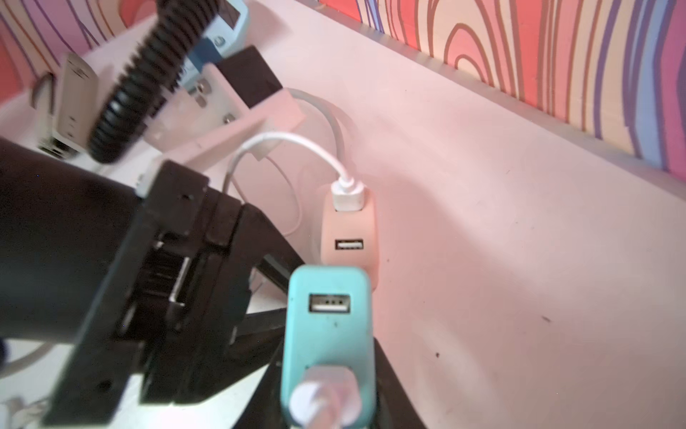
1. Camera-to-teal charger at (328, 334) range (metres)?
0.072 meters.
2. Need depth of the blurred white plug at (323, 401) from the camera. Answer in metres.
0.055 meters.
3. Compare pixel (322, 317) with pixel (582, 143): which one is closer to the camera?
Pixel (322, 317).
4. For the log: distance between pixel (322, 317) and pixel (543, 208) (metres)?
0.186 meters.
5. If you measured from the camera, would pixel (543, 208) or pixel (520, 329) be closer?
Pixel (520, 329).
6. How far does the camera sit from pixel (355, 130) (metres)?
0.228 meters.
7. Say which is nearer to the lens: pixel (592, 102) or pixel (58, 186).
Pixel (58, 186).
